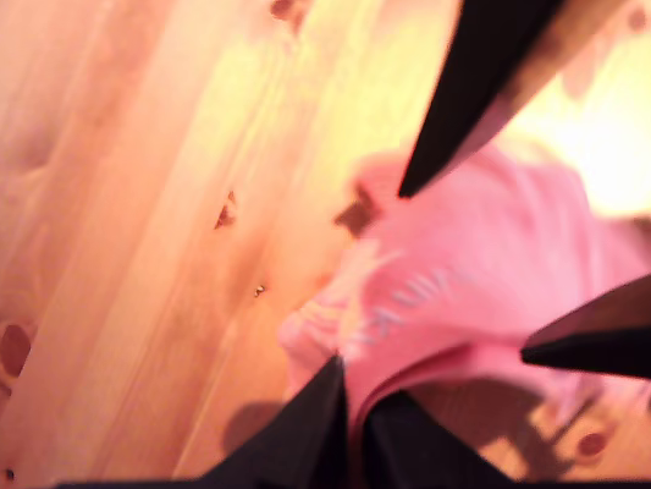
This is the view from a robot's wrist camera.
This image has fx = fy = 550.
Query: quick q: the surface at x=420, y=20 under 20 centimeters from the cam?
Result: no
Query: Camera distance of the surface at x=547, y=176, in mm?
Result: ~327 millimeters
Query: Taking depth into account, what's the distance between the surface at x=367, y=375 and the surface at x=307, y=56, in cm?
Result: ~29.8 centimeters
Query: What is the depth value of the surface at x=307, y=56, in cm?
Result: ~37.2 centimeters
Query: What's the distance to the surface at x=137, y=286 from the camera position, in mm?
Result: ~391 millimeters
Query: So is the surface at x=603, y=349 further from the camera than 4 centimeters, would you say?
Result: yes
